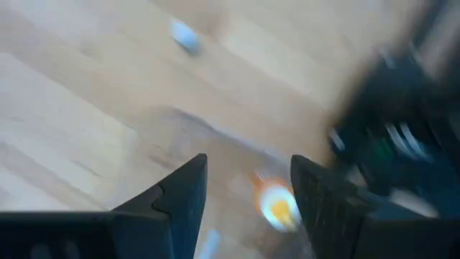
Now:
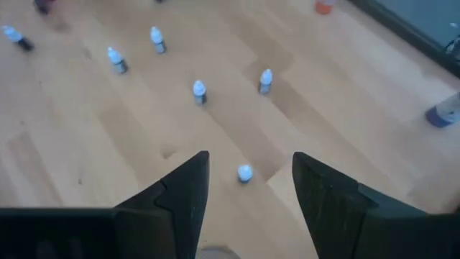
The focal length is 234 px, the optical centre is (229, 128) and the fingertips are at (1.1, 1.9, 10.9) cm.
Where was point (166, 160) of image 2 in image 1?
[88, 57]
